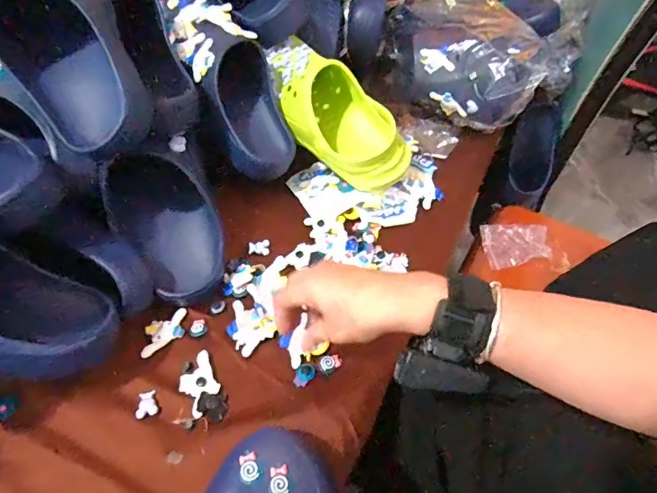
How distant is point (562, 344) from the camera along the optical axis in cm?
29.7

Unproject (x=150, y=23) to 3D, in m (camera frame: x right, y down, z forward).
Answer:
(-0.201, -0.253, 0.501)

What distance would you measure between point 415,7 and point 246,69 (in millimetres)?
362

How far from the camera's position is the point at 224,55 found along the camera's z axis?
0.548 meters

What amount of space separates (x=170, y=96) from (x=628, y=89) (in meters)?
1.726

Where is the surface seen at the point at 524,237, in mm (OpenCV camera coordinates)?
(342, -15, 751)

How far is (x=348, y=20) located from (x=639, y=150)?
1.389 m

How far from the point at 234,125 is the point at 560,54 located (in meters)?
0.569

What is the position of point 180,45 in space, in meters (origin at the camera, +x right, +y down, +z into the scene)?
(-0.190, -0.259, 0.571)

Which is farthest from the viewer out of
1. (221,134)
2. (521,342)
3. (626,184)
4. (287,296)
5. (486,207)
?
(626,184)

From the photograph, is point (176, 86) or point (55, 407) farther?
point (176, 86)

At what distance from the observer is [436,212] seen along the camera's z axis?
1.939 feet

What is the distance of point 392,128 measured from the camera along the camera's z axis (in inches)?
21.84

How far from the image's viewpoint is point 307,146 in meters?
0.595

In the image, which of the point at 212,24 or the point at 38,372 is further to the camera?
the point at 212,24

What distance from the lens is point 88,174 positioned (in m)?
0.472

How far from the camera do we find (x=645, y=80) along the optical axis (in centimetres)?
152.1

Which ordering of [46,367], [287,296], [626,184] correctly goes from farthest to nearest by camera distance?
[626,184], [46,367], [287,296]

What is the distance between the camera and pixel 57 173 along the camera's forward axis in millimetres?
459

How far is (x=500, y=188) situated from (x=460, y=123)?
0.659 feet

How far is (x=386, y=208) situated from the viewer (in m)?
0.573

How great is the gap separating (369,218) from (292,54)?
0.849 ft
